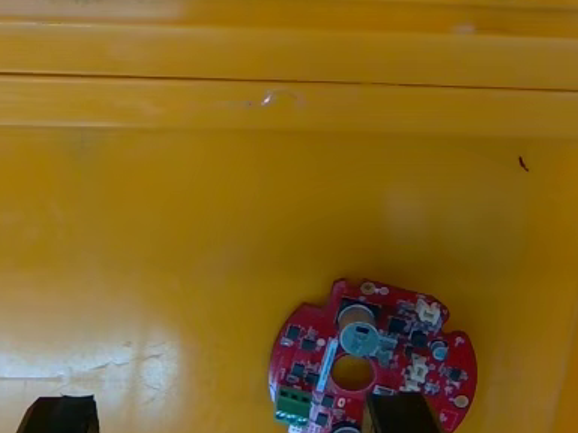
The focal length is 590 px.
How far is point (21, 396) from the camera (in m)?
0.275
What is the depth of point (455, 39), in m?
0.168
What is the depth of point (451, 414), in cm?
26.5
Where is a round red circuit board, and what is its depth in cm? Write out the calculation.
Position in the image: (395, 340)
Edges: (269, 374), (471, 346)
Span in the image = √((471 - 269)² + (374 - 346)²) = 204 px
Actual span ≈ 9.0 cm
Depth = focal length · actual span / span in the image = 590 · 9.0 / 204 = 26.0 cm
